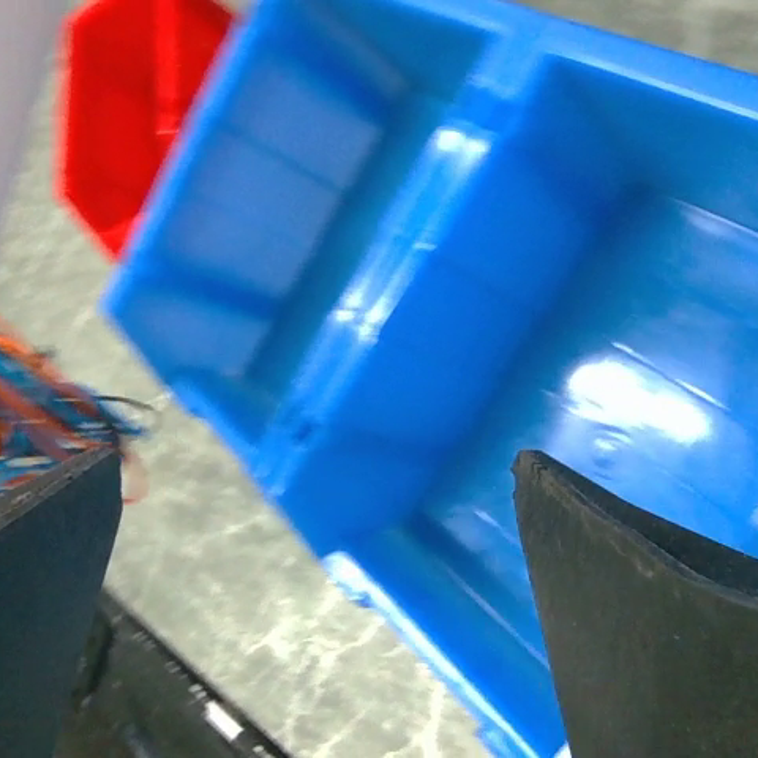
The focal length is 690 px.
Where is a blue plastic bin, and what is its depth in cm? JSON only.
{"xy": [515, 236], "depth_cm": 27.5}
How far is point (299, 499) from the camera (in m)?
0.281
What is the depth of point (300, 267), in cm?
42.2
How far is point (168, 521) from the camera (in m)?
0.474
